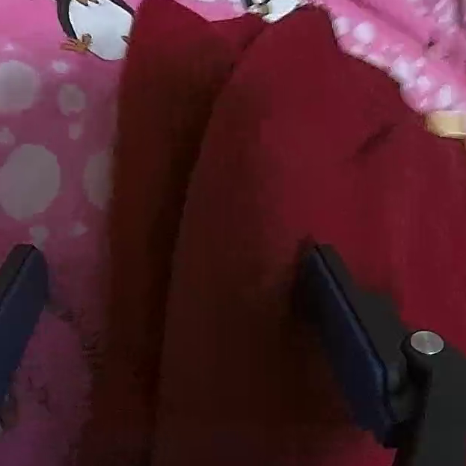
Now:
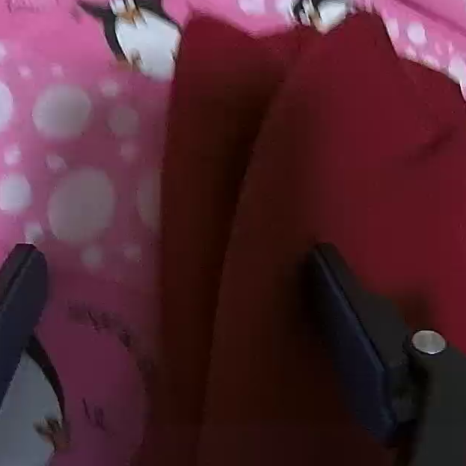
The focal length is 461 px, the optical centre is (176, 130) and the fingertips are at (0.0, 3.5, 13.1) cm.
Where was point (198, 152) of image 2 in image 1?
[144, 135]
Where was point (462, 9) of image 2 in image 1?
[411, 11]
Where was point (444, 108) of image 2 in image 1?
[387, 107]
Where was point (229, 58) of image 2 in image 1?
[184, 44]
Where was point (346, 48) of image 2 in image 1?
[296, 41]
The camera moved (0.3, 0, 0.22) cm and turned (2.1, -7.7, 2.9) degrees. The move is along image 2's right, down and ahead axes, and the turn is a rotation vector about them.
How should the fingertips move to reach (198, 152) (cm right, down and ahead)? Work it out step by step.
In image 1: (144, 135)
Lens distortion: small
With the camera's turn undone = (144, 135) rotated by (-2.1, 7.7, -2.9) degrees = (207, 152)
Parallax in x = 207 - 198 = 9 px, too small to triangulate
Depth ≈ 13.8 cm
Right of the camera = (x - centre x) * depth / focal length = (198 - 176) * 13.8 / 461 = 0.7 cm
Down from the camera = (y - centre y) * depth / focal length = (152 - 130) * 13.8 / 461 = 0.7 cm
From the fingertips = (right, down, depth) - fingertips = (0.7, 0.7, 13.8) - (0.0, 3.5, 13.1) = (0.7, -2.8, 0.7) cm
Between the fingers? no
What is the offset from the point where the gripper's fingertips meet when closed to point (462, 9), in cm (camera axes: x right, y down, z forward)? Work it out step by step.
In image 1: (411, 11)
Lens distortion: too large to triangulate
Depth ≈ 24.3 cm
Right of the camera ≈ 18.0 cm
Down from the camera ≈ -7.7 cm
From the fingertips = (right, down, depth) - fingertips = (18.0, -7.7, 24.3) - (0.0, 3.5, 13.1) = (18.0, -11.2, 11.2) cm
Between the fingers? no
